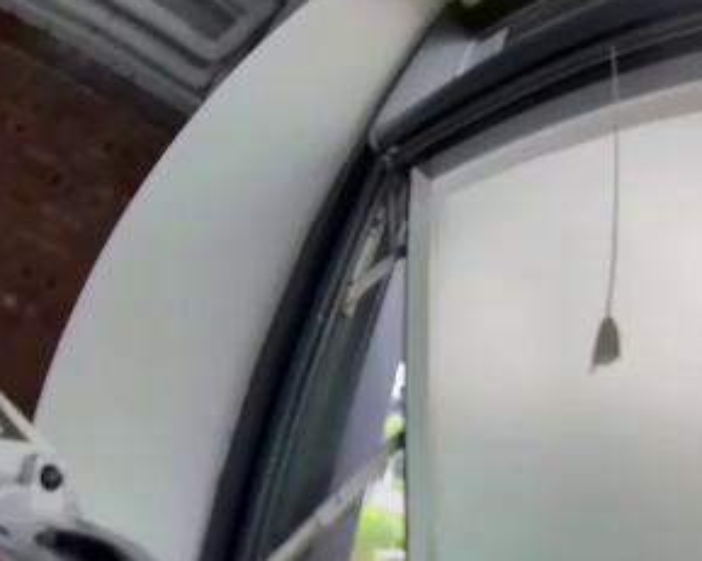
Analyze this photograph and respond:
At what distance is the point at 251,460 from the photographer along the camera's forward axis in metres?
0.452

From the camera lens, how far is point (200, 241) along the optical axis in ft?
1.770

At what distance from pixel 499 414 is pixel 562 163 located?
37.9 cm

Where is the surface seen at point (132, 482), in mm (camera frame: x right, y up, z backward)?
(-291, -226, -402)

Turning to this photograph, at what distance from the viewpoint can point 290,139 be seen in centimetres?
66.3

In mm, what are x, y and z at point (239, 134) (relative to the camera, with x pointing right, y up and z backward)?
(-178, 232, -609)

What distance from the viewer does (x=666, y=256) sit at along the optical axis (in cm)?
33.2

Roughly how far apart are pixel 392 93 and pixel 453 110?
0.277 m

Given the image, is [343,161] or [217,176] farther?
[343,161]

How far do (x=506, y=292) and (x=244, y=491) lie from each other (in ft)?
1.519

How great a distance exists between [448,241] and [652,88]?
0.390m

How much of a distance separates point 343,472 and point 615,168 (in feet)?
1.934

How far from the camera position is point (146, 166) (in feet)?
5.659

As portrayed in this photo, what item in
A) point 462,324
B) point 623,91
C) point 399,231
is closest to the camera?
point 623,91

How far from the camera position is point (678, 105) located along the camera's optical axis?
1.171 ft

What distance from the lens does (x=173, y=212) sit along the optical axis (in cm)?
52.6

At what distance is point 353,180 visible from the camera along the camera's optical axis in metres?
0.666

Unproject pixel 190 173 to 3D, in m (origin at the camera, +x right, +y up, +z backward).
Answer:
(-0.230, 0.159, -0.551)

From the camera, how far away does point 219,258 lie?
21.67 inches

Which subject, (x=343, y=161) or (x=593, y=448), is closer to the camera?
(x=593, y=448)

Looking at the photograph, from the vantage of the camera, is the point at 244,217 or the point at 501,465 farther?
the point at 244,217

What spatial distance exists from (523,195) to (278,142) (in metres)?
0.403

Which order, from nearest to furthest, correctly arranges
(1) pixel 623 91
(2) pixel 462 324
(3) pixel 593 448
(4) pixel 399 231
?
(3) pixel 593 448 < (1) pixel 623 91 < (2) pixel 462 324 < (4) pixel 399 231
